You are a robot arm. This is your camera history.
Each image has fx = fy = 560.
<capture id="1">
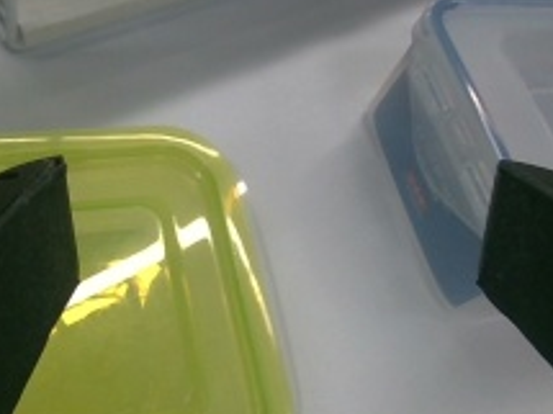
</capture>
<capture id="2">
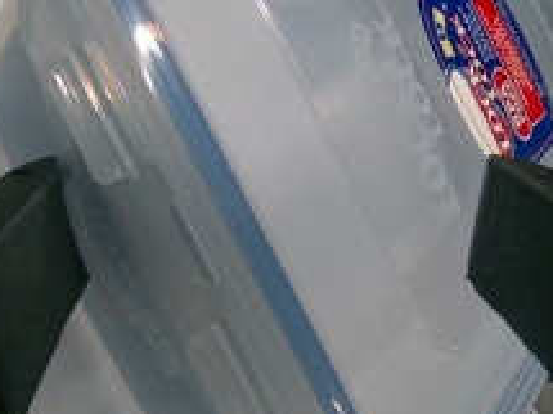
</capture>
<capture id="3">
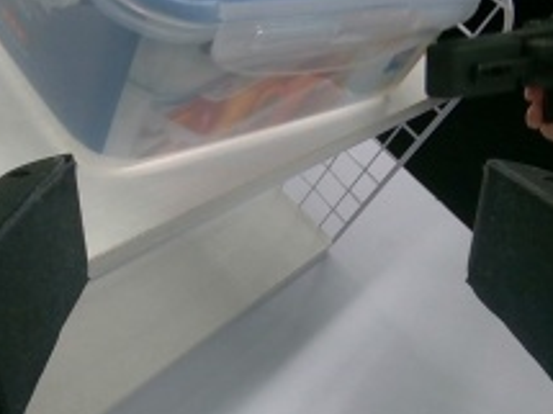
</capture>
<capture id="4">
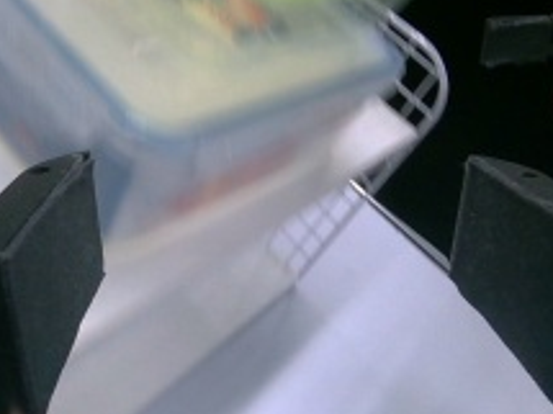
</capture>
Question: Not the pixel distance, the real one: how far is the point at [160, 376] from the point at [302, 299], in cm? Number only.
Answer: 17.8

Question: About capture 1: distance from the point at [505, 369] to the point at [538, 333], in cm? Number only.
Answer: 15.7

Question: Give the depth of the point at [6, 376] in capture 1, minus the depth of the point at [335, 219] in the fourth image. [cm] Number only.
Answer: -56.6

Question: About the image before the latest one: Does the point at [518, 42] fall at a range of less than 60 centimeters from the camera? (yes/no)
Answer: yes

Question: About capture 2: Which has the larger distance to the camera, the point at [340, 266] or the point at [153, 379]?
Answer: point at [153, 379]

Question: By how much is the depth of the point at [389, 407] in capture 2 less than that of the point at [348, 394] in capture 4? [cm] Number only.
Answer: 40.1

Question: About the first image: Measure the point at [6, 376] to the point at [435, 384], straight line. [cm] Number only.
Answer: 18.3

